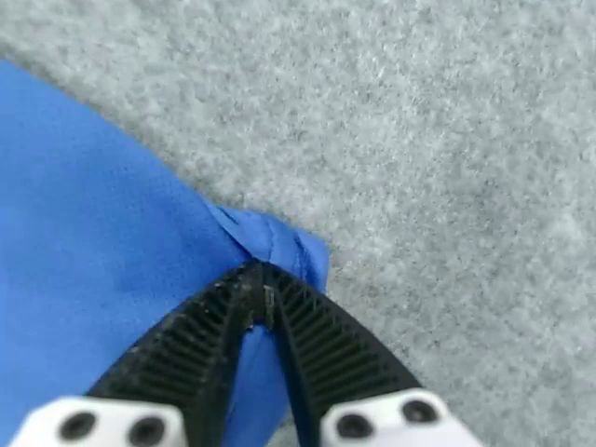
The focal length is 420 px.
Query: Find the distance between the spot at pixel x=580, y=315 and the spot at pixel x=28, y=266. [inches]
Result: 7.3 inches
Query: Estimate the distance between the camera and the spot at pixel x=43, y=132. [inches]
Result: 4.0 inches
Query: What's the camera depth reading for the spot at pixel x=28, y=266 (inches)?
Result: 4.3 inches
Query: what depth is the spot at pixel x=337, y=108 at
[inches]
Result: 5.0 inches
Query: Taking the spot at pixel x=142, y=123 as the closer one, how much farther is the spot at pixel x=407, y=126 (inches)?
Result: 0.8 inches
